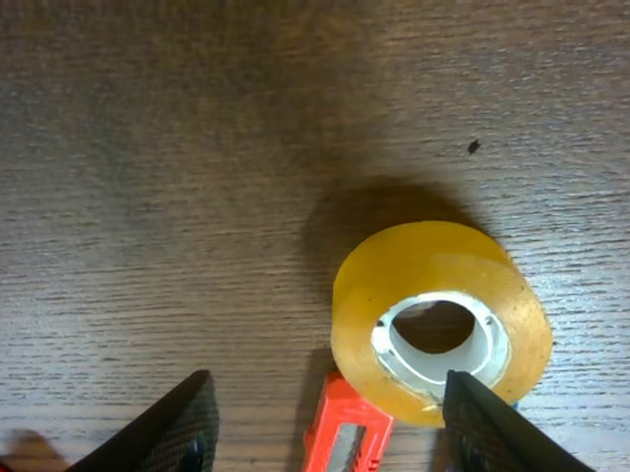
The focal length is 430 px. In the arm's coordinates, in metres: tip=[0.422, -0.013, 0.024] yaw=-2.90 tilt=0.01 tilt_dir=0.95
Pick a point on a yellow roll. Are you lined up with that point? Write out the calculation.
Yellow roll: at (429, 261)
Spot straight below the gripper: (333, 346)
Offset right in the picture ≈ 0.022 m
Offset up in the picture ≈ 0.023 m
Picture right, in the arm's axes = (cos(yaw), sin(yaw)) = (cos(-2.90), sin(-2.90)) = (-0.971, -0.239)
Picture up, in the arm's axes = (-sin(yaw), cos(yaw)) = (0.239, -0.971)
Move = offset right × picture right + offset up × picture up = 0.022 × (-0.971, -0.239) + 0.023 × (0.239, -0.971) = (-0.016, -0.028) m
Goal = tip + move = (0.422, -0.013) + (-0.016, -0.028) = (0.406, -0.041) m
Distance to move = √((-0.016)² + (-0.028)²) = 0.032 m
Lined up (within 0.02 m)? 0.032 ≥ 0.02, so no
